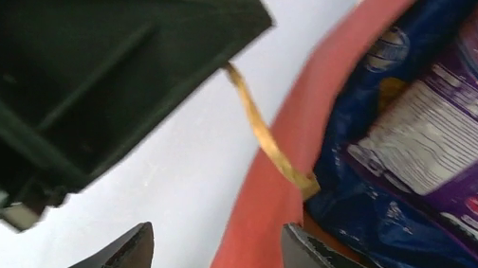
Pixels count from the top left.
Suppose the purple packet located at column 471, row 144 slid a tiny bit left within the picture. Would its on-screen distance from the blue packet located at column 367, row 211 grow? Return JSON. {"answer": "no"}
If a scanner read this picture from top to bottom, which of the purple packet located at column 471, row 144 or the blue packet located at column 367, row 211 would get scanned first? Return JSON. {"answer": "the purple packet"}
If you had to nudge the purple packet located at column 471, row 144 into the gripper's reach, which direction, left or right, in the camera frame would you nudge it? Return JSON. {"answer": "left"}
